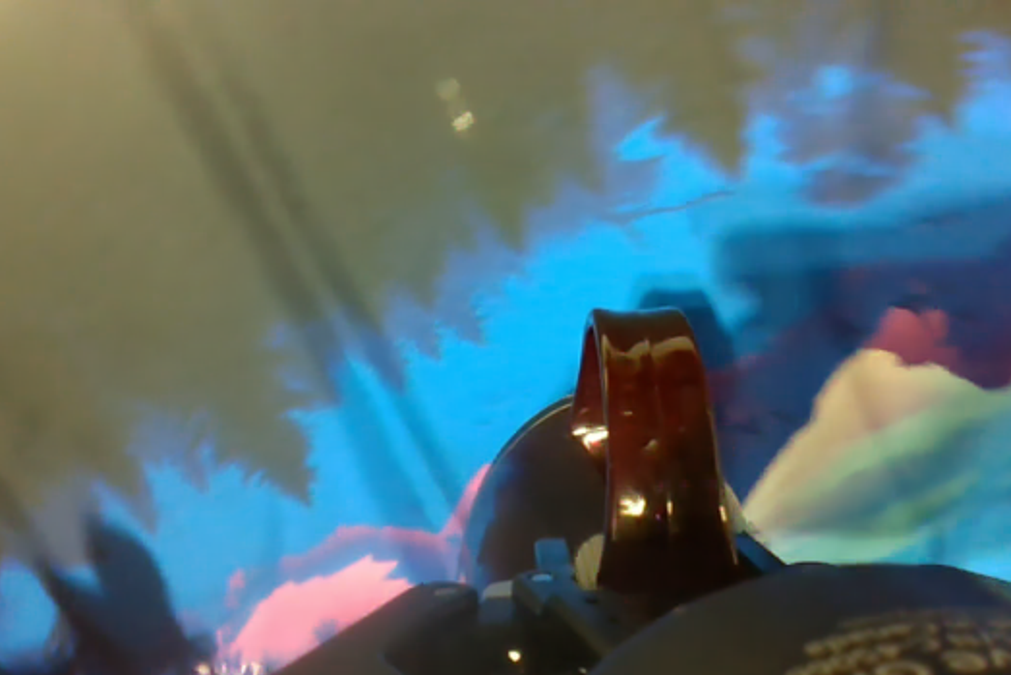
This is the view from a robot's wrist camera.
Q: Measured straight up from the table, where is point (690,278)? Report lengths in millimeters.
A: 0
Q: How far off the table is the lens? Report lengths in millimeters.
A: 429
